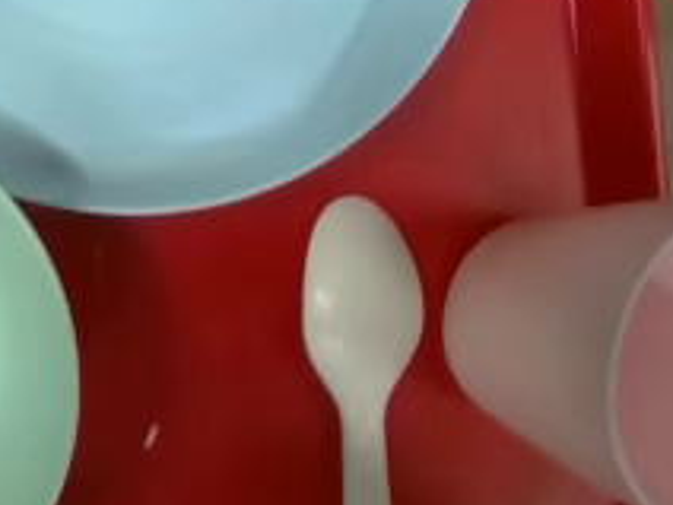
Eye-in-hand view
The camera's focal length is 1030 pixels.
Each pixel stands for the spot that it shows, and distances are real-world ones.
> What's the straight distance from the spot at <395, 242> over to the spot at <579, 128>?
66 millimetres.
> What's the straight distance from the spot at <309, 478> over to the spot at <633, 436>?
86 millimetres.
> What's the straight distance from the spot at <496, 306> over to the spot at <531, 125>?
63 millimetres.
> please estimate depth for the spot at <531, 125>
294 millimetres.
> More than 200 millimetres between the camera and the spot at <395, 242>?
Yes.
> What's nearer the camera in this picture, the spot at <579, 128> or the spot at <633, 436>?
The spot at <633, 436>.
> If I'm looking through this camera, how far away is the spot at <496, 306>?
255 millimetres.
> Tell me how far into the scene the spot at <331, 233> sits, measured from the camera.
269 millimetres.
